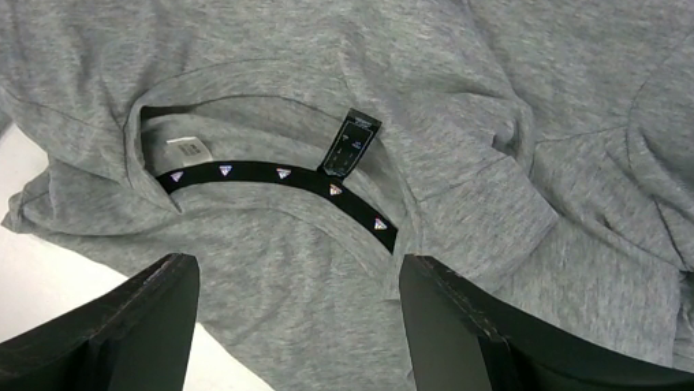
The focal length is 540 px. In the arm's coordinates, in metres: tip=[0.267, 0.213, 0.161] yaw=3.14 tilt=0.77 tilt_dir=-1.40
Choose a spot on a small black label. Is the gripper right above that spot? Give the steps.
Small black label: at (358, 131)
Spot straight below the gripper: (346, 200)
Gap right in the picture ≈ 0.009 m
Gap up in the picture ≈ 0.037 m
Picture right, in the arm's axes = (cos(yaw), sin(yaw)) = (cos(3.14), sin(3.14)) = (-1.000, 0.002)
Picture up, in the arm's axes = (-sin(yaw), cos(yaw)) = (-0.002, -1.000)
Move = gap right × picture right + gap up × picture up = 0.009 × (-1.000, 0.002) + 0.037 × (-0.002, -1.000) = (-0.009, -0.037) m
New position = tip + move = (0.267, 0.213) + (-0.009, -0.037) = (0.258, 0.176) m
Distance to move = √((-0.009)² + (-0.037)²) = 0.038 m
Lined up (within 0.02 m)? 0.038 ≥ 0.02, so no
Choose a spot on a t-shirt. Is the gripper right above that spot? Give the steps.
T-shirt: at (537, 41)
Spot straight below the gripper: (346, 200)
Gap right in the picture ≈ 0.095 m
Gap up in the picture ≈ 0.080 m
Picture right, in the arm's axes = (cos(yaw), sin(yaw)) = (cos(3.14), sin(3.14)) = (-1.000, 0.002)
Picture up, in the arm's axes = (-sin(yaw), cos(yaw)) = (-0.002, -1.000)
Move = gap right × picture right + gap up × picture up = 0.095 × (-1.000, 0.002) + 0.080 × (-0.002, -1.000) = (-0.095, -0.080) m
New position = tip + move = (0.267, 0.213) + (-0.095, -0.080) = (0.172, 0.133) m
Distance to move = √((-0.095)² + (-0.080)²) = 0.124 m
Lined up (within 0.02 m)? 0.124 ≥ 0.02, so no
